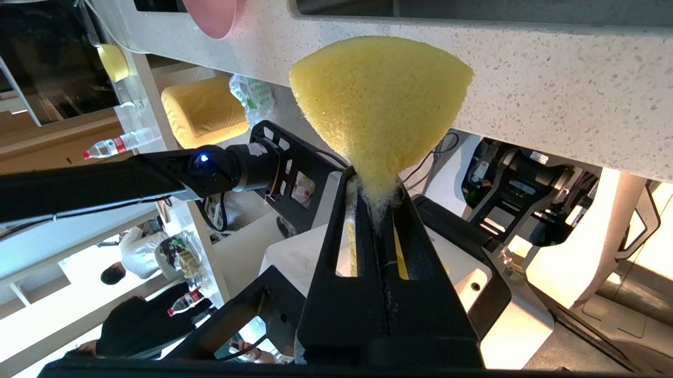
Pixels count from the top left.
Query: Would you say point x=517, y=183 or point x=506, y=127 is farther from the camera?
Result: Point x=517, y=183.
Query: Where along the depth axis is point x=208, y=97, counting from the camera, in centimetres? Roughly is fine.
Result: 217 cm.
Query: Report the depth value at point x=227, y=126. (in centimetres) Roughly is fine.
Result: 228 cm.
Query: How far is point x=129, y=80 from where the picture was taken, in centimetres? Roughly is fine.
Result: 115 cm.
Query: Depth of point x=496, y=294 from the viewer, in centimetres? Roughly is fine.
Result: 42 cm.
